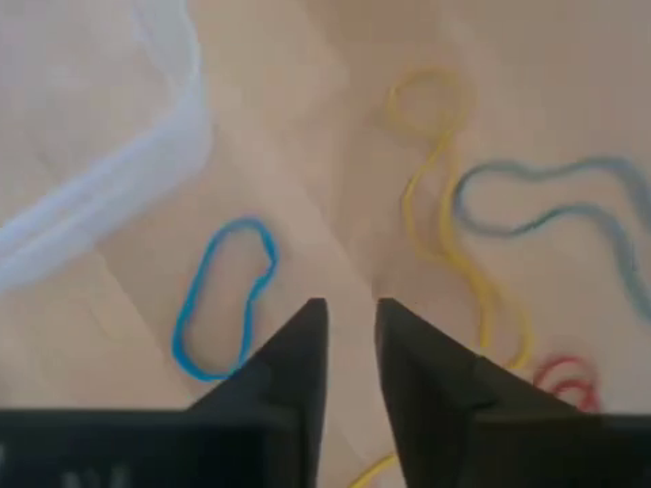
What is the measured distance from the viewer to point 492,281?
19.8 cm

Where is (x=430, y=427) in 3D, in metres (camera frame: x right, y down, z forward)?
(0.016, 0.028, 0.067)

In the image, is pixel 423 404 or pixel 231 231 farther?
pixel 231 231

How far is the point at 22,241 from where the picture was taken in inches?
7.04

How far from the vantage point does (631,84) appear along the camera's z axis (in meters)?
0.205

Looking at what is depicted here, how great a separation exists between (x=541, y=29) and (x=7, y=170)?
0.241 meters

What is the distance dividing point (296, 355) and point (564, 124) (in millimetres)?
186

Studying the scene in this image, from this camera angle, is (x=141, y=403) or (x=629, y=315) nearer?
(x=141, y=403)

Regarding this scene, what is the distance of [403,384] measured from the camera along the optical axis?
0.258 ft

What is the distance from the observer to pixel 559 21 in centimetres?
20.2

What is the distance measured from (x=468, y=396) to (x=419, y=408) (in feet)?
0.042

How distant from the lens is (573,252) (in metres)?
0.202

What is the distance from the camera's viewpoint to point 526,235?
0.655ft

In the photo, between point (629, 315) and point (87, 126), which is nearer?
point (87, 126)

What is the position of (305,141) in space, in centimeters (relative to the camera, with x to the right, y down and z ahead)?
(-0.9, -4.4, 19.1)

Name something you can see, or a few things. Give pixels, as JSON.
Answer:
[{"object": "blue band", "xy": [223, 298]}, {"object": "yellow band", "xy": [442, 204]}]

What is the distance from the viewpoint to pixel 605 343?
0.203 metres
